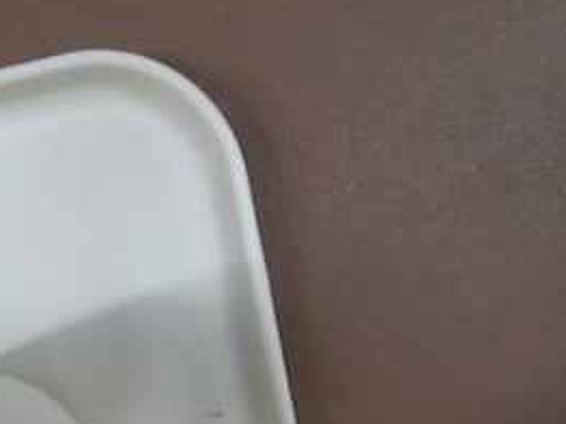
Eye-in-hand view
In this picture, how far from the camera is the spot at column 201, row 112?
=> 18.3 cm
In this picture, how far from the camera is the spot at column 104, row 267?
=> 18.8 cm
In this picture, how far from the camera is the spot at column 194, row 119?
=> 18.5 cm
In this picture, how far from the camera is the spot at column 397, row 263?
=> 19.4 cm
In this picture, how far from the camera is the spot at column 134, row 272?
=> 18.8 cm
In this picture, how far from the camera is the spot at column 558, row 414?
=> 19.4 cm
